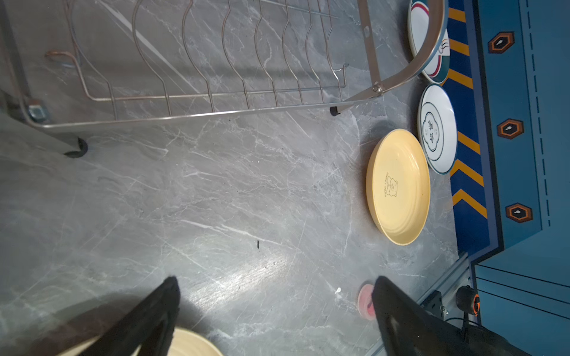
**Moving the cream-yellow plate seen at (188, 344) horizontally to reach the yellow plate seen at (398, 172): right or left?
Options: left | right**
right

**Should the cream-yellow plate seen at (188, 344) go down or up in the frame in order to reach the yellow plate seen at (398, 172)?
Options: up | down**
up

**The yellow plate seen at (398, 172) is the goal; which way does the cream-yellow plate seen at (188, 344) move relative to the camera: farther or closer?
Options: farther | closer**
farther

